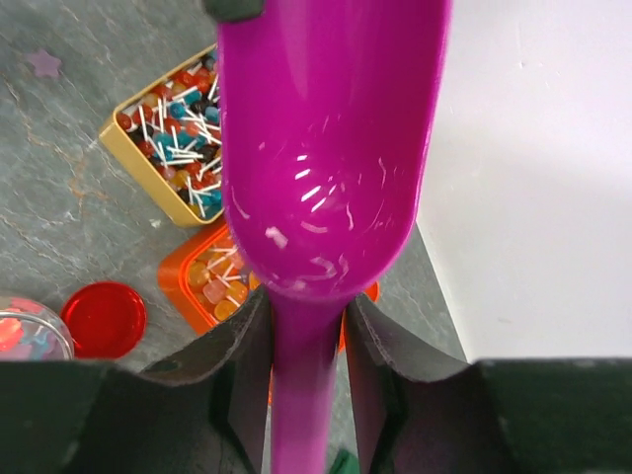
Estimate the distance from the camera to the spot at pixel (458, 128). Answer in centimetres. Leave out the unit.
51.9

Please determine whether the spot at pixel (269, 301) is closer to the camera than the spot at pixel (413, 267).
Yes.

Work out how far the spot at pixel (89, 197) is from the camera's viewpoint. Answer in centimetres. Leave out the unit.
31.8

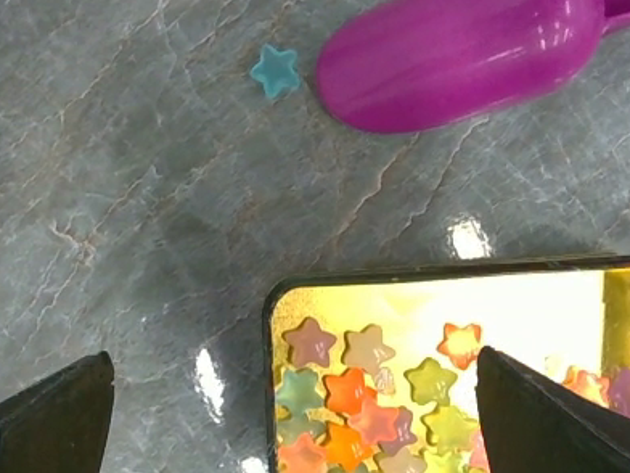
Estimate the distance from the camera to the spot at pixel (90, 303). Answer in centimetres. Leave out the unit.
26.6

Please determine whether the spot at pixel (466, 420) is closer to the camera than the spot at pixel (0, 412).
No.

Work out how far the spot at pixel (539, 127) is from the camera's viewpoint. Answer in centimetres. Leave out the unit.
28.6

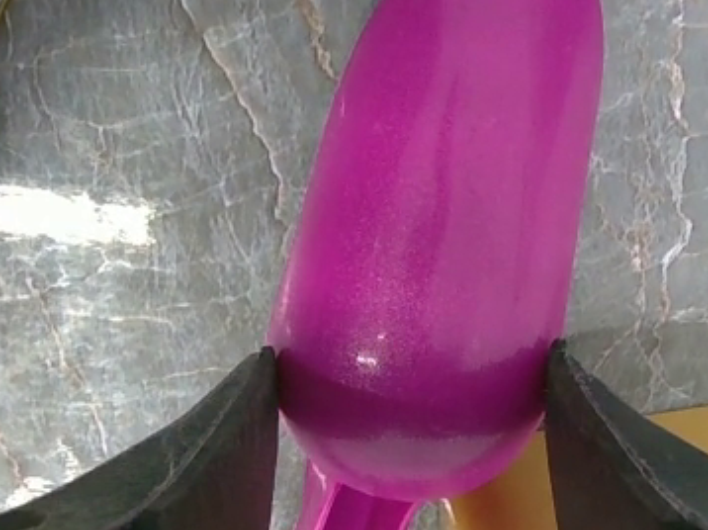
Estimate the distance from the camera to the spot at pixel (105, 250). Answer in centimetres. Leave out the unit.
16.5

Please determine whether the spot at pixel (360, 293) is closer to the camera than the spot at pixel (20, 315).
Yes.

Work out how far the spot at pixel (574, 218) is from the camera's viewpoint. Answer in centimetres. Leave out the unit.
14.8

